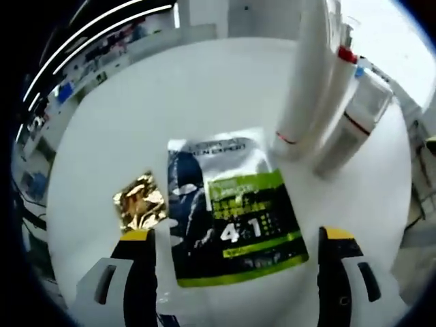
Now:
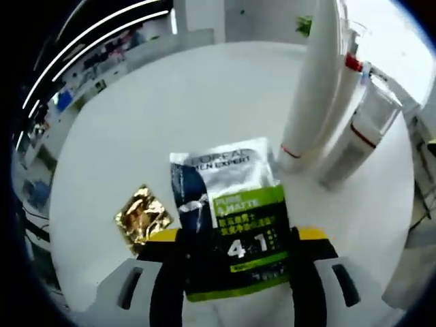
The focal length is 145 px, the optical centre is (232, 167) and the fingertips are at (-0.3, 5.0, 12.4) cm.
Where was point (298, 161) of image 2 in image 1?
[294, 147]
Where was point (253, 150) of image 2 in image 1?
[249, 139]
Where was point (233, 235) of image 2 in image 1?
[227, 218]
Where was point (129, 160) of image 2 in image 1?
[129, 148]
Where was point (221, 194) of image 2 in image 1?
[216, 178]
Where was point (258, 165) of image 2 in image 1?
[254, 152]
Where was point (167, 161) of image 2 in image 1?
[165, 148]
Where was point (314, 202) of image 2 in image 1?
[309, 190]
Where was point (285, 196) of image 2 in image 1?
[282, 182]
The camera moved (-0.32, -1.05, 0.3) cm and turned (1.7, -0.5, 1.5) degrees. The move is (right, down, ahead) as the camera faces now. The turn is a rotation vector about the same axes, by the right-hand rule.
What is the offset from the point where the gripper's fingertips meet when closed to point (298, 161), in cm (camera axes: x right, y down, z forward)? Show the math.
In image 1: (294, 147)
Lens distortion: too large to triangulate
Depth by eye ~ 13.1 cm
Right of the camera ~ 6.5 cm
Down from the camera ~ -0.6 cm
Offset = (right, down, depth) - fingertips = (6.5, -0.6, 13.1) - (-0.3, 5.0, 12.4) = (6.8, -5.6, 0.7) cm
Between the fingers? no
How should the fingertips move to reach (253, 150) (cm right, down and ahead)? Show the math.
In image 1: (249, 139)
Lens distortion: small
Without the rotation = (249, 139) rotated by (-1.7, 0.5, -1.5) degrees = (250, 143)
Shift in y = 143 - 150 = -7 px, too small to triangulate
Depth by eye ~ 17.1 cm
Right of the camera = (x - centre x) * depth / focal length = (253 - 232) * 17.1 / 145 = 2.5 cm
Down from the camera = (y - centre y) * depth / focal length = (150 - 167) * 17.1 / 145 = -2.0 cm
Offset = (right, down, depth) - fingertips = (2.5, -2.0, 17.1) - (-0.3, 5.0, 12.4) = (2.8, -7.0, 4.7) cm
Between the fingers? no
